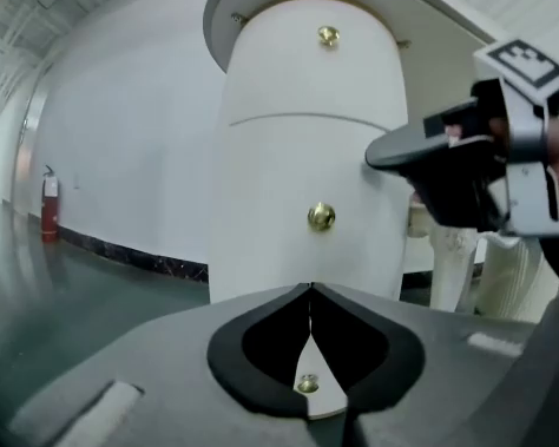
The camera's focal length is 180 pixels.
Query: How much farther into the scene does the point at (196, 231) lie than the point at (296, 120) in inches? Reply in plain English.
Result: The depth gap between the point at (296, 120) and the farther point at (196, 231) is 23.2 inches.
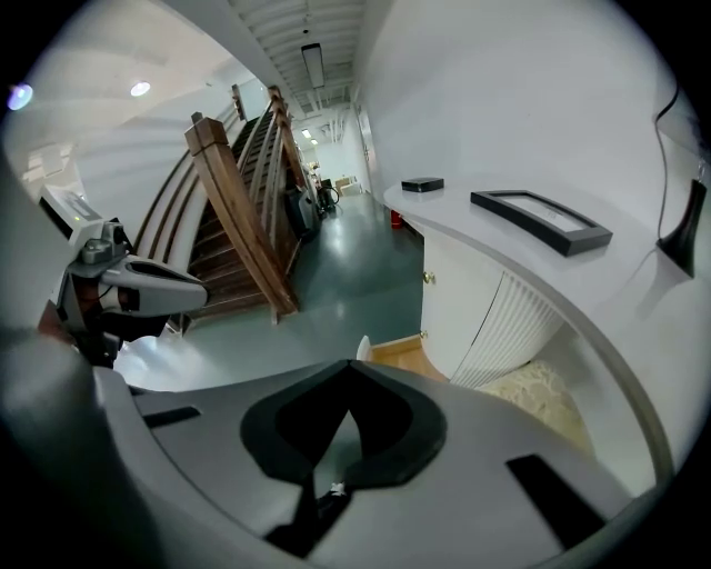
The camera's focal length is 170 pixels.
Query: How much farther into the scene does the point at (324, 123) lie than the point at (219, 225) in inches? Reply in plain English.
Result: The depth gap between the point at (219, 225) and the farther point at (324, 123) is 68.6 inches.
